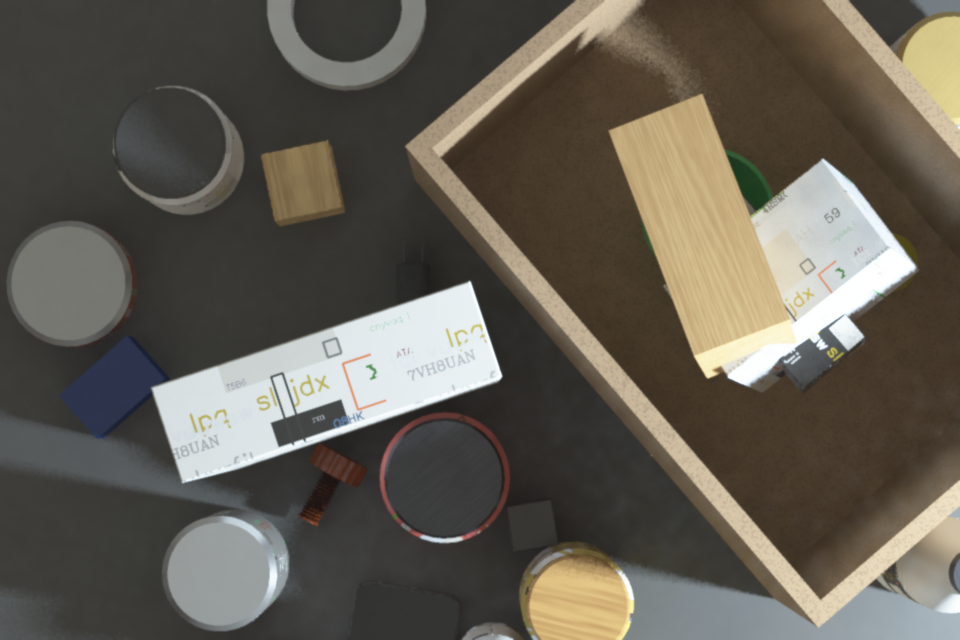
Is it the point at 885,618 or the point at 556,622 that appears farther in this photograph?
the point at 885,618

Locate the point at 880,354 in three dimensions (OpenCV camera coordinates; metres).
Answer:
(0.275, 0.024, 1.701)

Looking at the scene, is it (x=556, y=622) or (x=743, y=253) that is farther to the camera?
(x=556, y=622)

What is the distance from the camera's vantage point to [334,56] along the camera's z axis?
67.37 inches

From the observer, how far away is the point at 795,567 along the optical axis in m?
1.67

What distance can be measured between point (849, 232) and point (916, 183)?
13.8 cm

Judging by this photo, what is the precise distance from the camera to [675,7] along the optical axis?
1.71m

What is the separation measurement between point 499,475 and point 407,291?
161mm

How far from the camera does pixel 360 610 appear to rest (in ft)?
5.54

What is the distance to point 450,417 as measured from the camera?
1615mm

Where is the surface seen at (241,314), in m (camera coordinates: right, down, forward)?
(-0.164, -0.004, 1.705)

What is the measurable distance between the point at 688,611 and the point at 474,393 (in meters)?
0.21

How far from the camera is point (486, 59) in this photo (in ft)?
5.61

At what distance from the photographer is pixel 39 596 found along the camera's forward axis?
1698mm

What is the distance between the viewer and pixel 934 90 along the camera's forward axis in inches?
62.98

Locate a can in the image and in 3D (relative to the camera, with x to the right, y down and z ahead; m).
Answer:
[72, 284], at (-0.275, -0.024, 1.671)

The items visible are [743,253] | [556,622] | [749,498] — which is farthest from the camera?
[749,498]

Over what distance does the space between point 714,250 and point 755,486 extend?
0.865 ft
